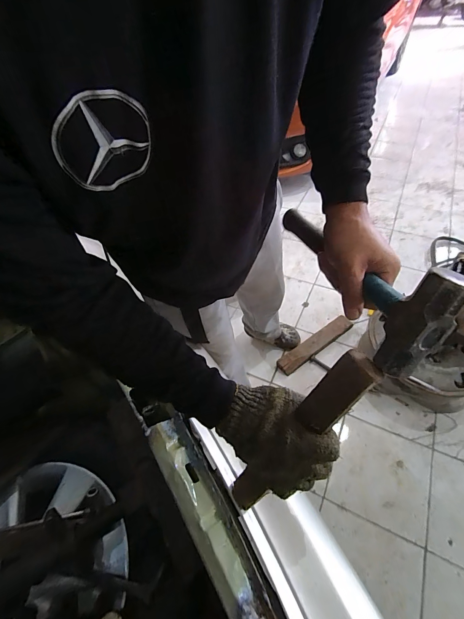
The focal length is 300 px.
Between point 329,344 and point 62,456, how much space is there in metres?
1.08

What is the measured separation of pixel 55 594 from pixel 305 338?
112.3cm

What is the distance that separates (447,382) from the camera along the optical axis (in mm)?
1053

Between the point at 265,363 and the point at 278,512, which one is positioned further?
the point at 265,363

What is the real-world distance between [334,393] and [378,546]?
3.223ft

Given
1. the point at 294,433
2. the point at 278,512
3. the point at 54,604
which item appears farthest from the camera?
the point at 54,604

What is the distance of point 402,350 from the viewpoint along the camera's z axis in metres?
0.27

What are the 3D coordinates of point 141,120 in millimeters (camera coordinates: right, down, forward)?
(-65, -137, 217)

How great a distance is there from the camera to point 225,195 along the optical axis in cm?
30.5

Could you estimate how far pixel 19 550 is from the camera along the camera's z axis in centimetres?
58.6

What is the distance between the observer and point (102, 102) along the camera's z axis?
19.5 centimetres

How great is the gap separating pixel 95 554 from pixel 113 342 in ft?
1.65

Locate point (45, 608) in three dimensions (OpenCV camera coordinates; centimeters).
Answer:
(-32.3, 51.8, 53.3)

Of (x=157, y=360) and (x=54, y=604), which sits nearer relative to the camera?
(x=157, y=360)

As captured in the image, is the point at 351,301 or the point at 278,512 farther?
the point at 278,512

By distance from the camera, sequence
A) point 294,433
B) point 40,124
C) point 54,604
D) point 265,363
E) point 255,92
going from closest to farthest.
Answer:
point 40,124
point 255,92
point 294,433
point 54,604
point 265,363

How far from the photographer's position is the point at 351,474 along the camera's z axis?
106.9cm

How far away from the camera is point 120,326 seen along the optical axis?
32.0 centimetres

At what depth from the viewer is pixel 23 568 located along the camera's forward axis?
0.57 metres

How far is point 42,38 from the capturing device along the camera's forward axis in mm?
160

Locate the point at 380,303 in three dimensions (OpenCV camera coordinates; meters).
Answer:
(0.156, -0.006, 0.313)

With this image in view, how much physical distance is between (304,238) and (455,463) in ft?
3.72

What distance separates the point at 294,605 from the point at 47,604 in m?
0.46
